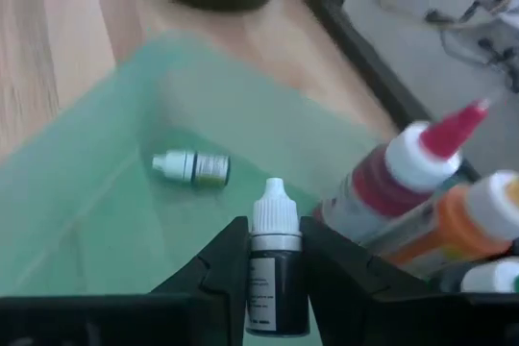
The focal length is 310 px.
Tell me: the pink-labelled bottle at pixel column 407, row 167 or the white cap at pixel column 276, row 217, which is nearer the camera? the white cap
Tell me how wide the white cap at pixel column 276, row 217 is. 13 mm
